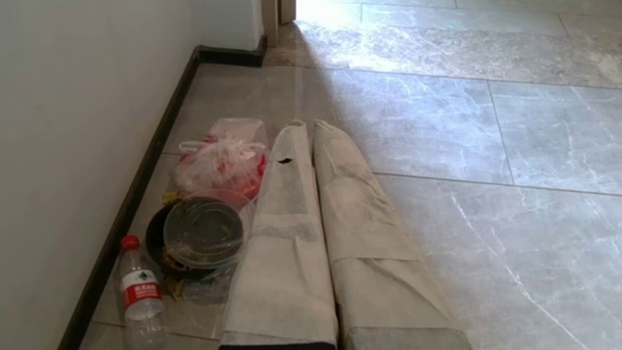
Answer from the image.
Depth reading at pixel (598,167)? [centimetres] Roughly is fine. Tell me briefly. 109 centimeters, roughly.
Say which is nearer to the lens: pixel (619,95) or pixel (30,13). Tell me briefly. pixel (30,13)
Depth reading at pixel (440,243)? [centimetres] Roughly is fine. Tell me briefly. Pixel (440,243) sits about 94 centimeters away.
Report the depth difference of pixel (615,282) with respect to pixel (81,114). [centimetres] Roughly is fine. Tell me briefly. By about 18 centimeters.
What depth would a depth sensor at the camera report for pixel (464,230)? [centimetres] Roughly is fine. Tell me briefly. Somewhere near 96 centimeters.
